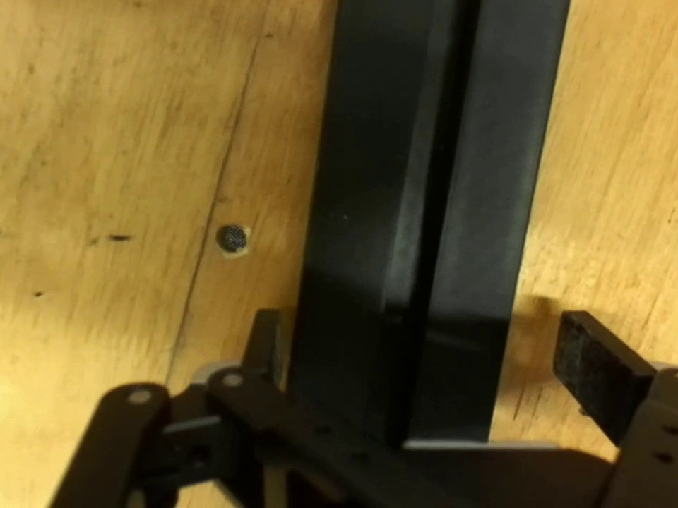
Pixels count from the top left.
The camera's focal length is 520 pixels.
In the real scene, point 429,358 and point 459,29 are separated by 10 centimetres, point to point.
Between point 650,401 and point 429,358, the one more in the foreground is point 650,401.
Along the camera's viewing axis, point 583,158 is 17 centimetres out.
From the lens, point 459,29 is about 16 centimetres away.
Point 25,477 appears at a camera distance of 16 centimetres.
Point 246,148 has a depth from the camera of 16 centimetres.
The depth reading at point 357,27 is 15 centimetres.
